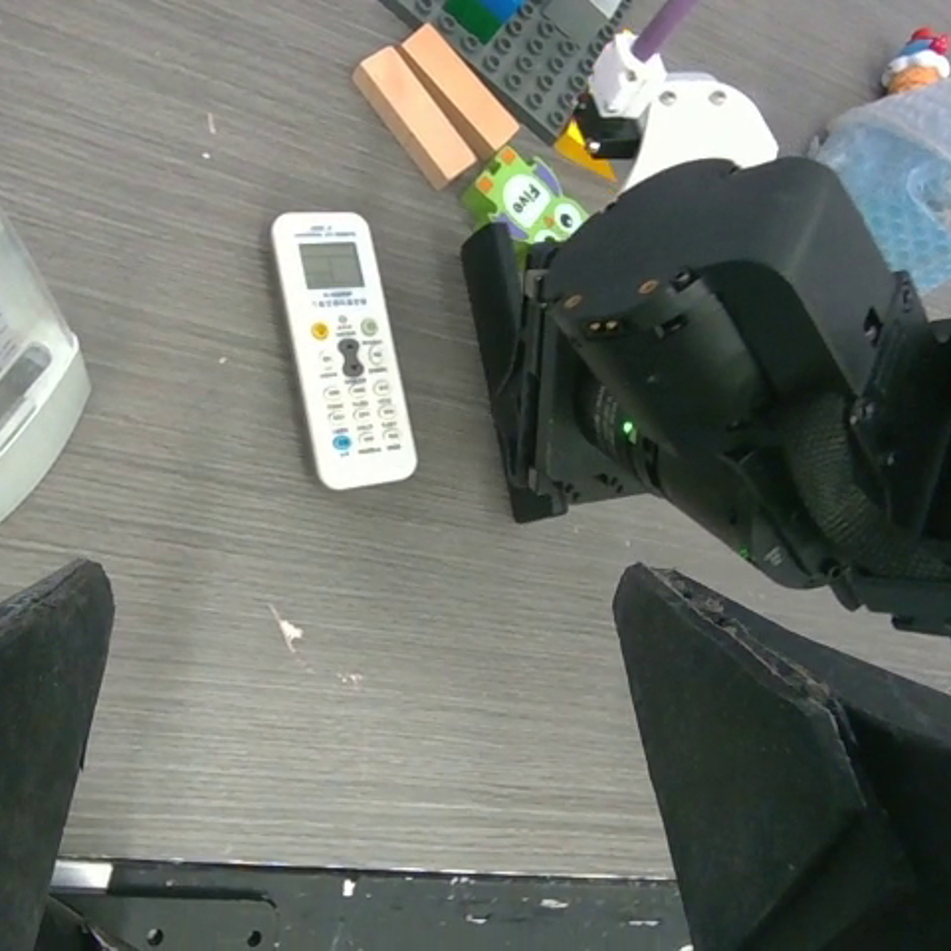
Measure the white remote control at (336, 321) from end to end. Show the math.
True size ≈ 13.0 cm
Endpoints: (315, 213), (369, 483)
Size in pixels = √((369 - 315)² + (483 - 213)²) = 275 px
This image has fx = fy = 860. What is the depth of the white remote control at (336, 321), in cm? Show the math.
Depth = focal length × true size / size in pixels = 860 × 13.0 / 275 = 40.7 cm
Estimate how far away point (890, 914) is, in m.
0.07
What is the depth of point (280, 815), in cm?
37.1
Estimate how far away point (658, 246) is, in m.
0.20
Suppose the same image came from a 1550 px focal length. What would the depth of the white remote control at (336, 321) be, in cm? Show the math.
Depth = focal length × true size / size in pixels = 1550 × 13.0 / 275 = 73.3 cm
